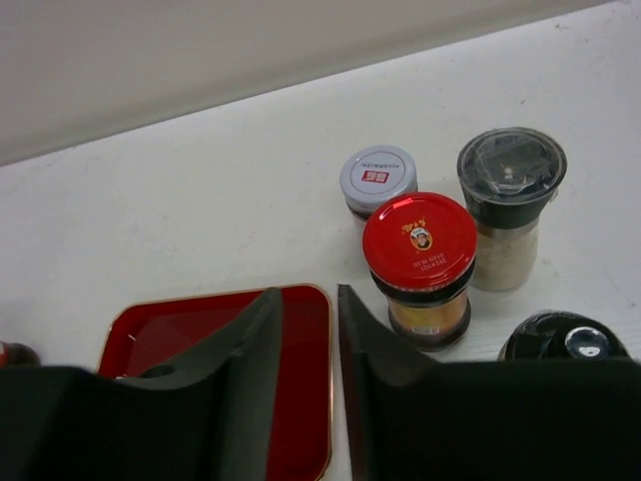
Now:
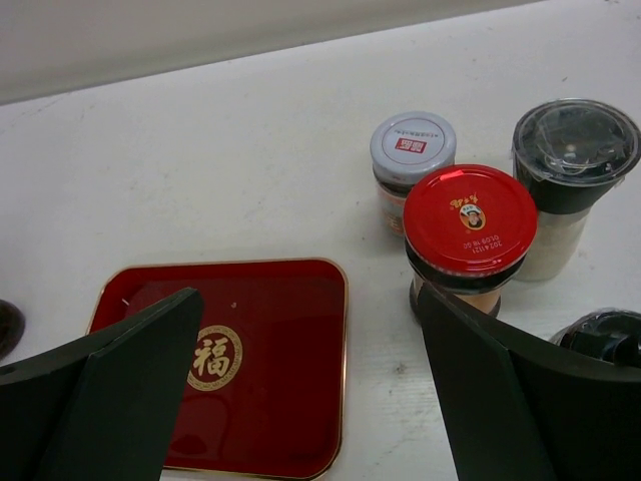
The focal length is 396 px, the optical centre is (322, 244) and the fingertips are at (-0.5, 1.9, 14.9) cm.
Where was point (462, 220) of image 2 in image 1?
[412, 242]
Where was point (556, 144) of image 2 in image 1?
[493, 169]
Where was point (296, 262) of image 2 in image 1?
[286, 289]
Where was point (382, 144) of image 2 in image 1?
[350, 177]
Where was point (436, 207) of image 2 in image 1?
[390, 233]
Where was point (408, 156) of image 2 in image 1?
[373, 187]
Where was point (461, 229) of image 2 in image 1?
[411, 251]
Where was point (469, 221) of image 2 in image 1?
[418, 243]
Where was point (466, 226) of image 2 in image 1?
[415, 248]
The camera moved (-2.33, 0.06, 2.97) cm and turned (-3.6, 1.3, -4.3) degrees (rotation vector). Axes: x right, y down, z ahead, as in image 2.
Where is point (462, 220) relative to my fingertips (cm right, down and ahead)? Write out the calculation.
Match in image 1: (412, 242)
Lens distortion: small
With the camera's turn undone = (412, 242) rotated by (3.6, -1.3, 4.3) degrees = (404, 224)
Disparity in x = 404 − 462 = -58 px
Pixels from centre = 404 − 322 = 82 px
Depth = (focal length × move right − pixels from centre × move ahead) ÷ disparity = (396 × (-2.33) − 82 × 2.97) ÷ (-58) = (-922.68 − 243.54) ÷ (-58) = -1166.22 ÷ (-58) = 20.1 cm
Right of the camera = (x − centre x) × depth ÷ focal length = (462 − 322) × 20.1 ÷ 396 = 7.1 cm
Down from the camera = (y − centre y) × depth ÷ focal length = (220 − 244) × 20.1 ÷ 396 = -1.2 cm
Offset = (right, down, depth) − fingertips = (7.1, -1.2, 20.1) − (-0.5, 1.9, 14.9) = (7.6, -3.1, 5.2) cm
If I closed now, would that point be between the fingertips? no
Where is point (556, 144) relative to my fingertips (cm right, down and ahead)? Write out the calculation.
Match in image 1: (493, 169)
Lens distortion: small
With the camera's turn undone = (493, 169) rotated by (3.6, -1.3, 4.3) degrees = (491, 157)
Disparity in x = 491 − 556 = -65 px
Pixels from centre = 491 − 322 = 169 px
Depth = (focal length × move right − pixels from centre × move ahead) ÷ disparity = (396 × (-2.33) − 169 × 2.97) ÷ (-65) = (-922.68 − 501.93) ÷ (-65) = -1424.61 ÷ (-65) = 21.9 cm
Right of the camera ≈ 13.2 cm
Down from the camera ≈ -5.5 cm
Offset = (right, down, depth) − fingertips = (13.2, -5.5, 21.9) − (-0.5, 1.9, 14.9) = (13.7, -7.4, 7.0) cm
If I closed now, would that point be between the fingertips? no
